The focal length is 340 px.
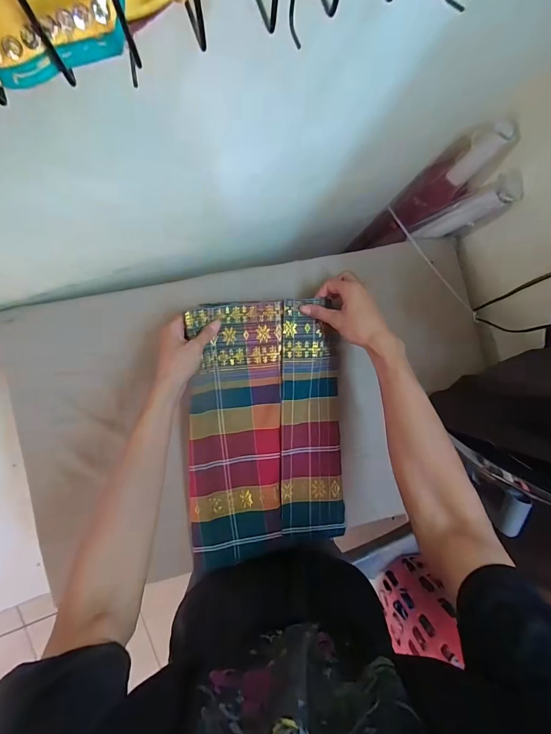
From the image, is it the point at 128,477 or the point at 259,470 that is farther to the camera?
the point at 259,470

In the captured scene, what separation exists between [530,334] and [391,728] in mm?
601

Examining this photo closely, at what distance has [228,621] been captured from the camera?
1.527 feet

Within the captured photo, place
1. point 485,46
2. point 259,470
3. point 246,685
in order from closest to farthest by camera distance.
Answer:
point 246,685, point 485,46, point 259,470

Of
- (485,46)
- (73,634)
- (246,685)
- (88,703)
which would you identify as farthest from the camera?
(485,46)

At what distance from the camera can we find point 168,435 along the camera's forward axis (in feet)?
1.49

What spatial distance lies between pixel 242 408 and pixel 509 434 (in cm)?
38.8

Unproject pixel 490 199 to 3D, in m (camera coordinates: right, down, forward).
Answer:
(0.339, -0.265, 0.540)

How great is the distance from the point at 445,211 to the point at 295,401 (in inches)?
16.62

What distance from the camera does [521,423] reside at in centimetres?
46.3

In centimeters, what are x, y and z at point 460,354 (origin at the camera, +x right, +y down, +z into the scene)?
(34.2, -2.4, 63.3)

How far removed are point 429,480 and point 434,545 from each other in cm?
6.6

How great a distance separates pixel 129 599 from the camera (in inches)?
13.45

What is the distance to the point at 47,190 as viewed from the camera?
385 mm

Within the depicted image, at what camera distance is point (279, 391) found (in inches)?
22.16

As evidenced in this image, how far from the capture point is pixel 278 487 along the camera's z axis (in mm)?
571

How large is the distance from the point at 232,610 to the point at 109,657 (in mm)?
240

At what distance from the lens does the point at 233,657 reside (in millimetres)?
439

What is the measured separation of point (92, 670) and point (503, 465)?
0.51 m

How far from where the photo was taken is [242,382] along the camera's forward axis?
1.845 feet

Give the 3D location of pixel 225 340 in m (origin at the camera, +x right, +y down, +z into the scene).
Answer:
(-0.080, -0.043, 0.555)

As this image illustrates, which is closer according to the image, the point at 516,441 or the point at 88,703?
the point at 88,703

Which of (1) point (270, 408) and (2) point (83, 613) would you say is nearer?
(2) point (83, 613)
